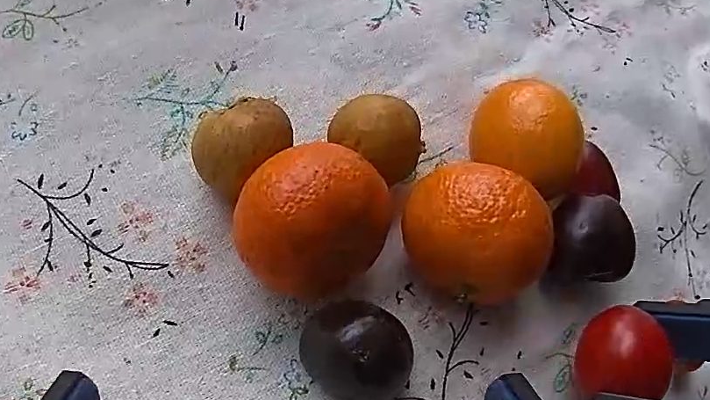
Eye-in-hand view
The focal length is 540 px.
distance from camera to the orange at pixel x=314, y=212 (mm): 119
width of the orange at pixel x=314, y=212 (mm): 38
